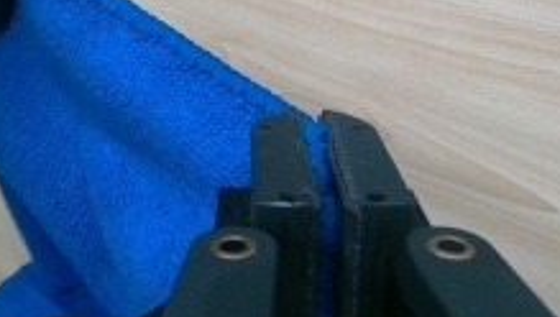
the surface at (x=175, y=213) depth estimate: 12.4 centimeters
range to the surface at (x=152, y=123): 12.2 centimeters
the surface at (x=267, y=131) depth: 9.9 centimeters
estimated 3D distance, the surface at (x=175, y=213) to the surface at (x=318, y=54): 19.0 centimeters
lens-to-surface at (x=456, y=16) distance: 29.8 centimeters
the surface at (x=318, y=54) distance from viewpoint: 29.6 centimeters
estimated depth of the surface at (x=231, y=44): 31.2 centimeters
